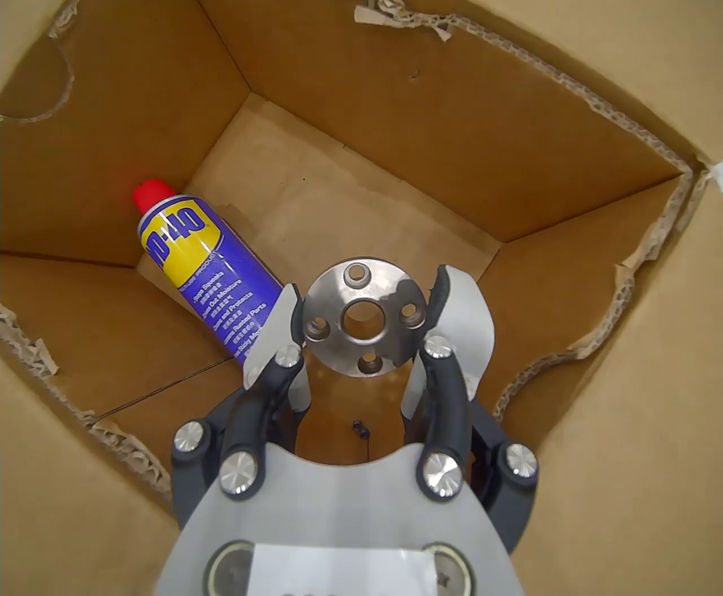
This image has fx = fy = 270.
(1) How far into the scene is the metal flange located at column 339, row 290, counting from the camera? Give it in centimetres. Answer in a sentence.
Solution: Along the camera's viewing axis, the metal flange located at column 339, row 290 is 11.4 centimetres out.
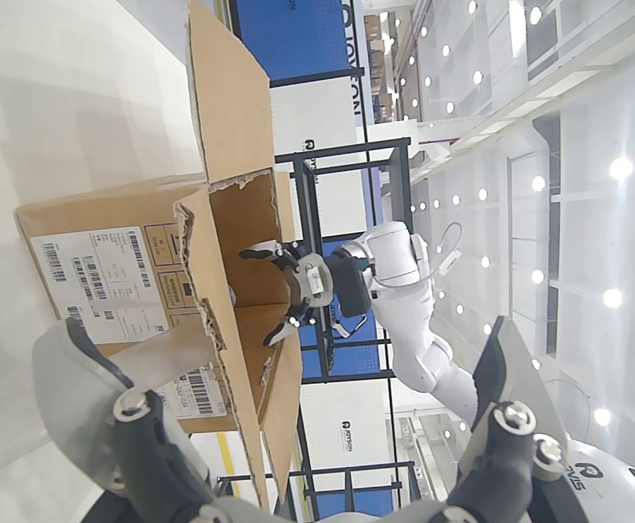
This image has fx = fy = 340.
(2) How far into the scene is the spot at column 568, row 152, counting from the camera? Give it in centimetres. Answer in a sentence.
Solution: Along the camera's viewing axis, the spot at column 568, row 152 is 453.1 centimetres out.
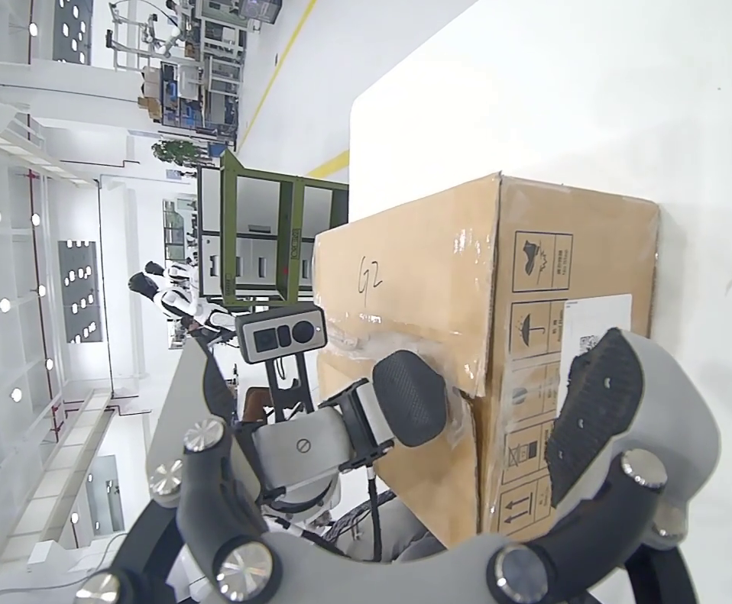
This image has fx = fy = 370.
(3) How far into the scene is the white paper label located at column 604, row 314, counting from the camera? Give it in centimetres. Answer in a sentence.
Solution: Along the camera's viewing axis, the white paper label located at column 604, row 314 is 22.7 centimetres out.
